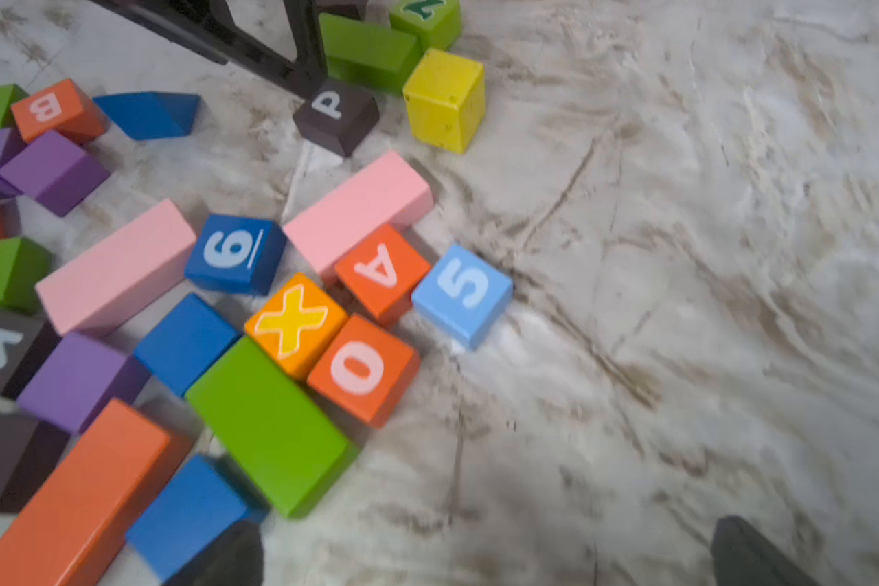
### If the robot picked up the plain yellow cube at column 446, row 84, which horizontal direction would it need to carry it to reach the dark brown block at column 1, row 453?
left

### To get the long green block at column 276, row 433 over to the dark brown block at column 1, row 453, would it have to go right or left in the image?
left

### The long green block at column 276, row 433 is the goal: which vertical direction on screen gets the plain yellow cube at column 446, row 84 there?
down

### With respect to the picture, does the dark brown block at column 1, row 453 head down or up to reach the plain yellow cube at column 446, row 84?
up

